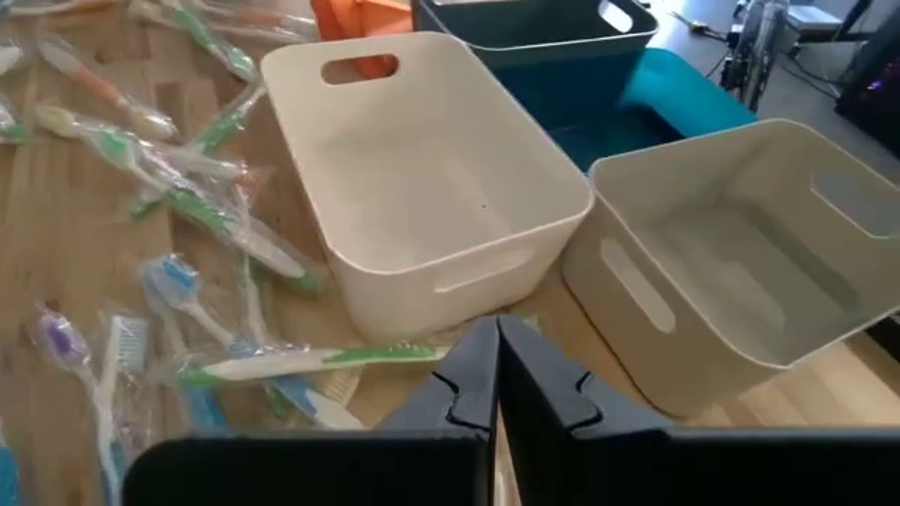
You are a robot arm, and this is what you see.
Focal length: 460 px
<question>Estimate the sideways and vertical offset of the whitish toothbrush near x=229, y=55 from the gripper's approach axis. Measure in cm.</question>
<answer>21.3 cm left, 7.8 cm up</answer>
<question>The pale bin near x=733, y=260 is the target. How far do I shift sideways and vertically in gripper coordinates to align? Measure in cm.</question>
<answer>18.6 cm right, 6.5 cm down</answer>
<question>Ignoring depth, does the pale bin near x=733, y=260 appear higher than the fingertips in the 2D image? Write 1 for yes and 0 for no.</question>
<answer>1</answer>
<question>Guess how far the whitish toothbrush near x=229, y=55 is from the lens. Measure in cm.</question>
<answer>40.0 cm</answer>
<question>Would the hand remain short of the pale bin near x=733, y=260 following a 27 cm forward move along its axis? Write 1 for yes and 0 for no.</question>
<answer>0</answer>
